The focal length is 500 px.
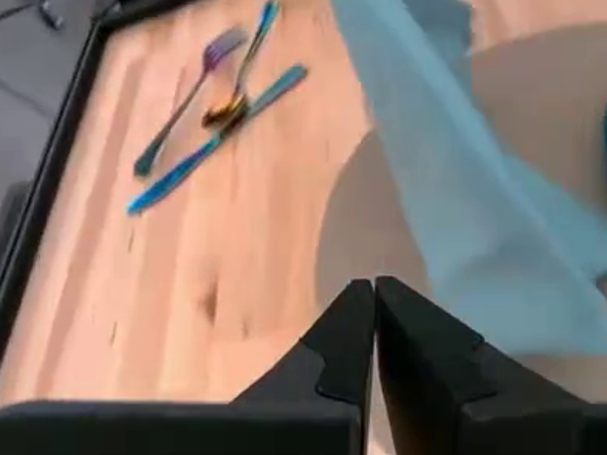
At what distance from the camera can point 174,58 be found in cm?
61.6

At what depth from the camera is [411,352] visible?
0.247 feet

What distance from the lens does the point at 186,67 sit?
1.955ft

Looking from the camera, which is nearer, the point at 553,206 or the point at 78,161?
the point at 553,206

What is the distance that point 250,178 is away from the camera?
46.7 centimetres

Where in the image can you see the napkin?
(463,198)

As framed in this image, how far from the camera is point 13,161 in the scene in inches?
88.18

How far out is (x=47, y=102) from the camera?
239.2 centimetres

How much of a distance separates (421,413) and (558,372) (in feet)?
0.86

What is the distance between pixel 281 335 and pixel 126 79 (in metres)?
0.42

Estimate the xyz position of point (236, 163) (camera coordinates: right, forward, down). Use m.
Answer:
(-0.064, 0.483, -0.062)

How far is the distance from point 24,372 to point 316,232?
0.970 ft

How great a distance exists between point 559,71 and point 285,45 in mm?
283

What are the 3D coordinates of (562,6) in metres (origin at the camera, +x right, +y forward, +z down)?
(0.225, 0.417, -0.192)

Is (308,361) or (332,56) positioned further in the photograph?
(332,56)

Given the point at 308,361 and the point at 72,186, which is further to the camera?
the point at 72,186

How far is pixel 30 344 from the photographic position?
0.48 m

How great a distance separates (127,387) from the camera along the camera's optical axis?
0.41 meters
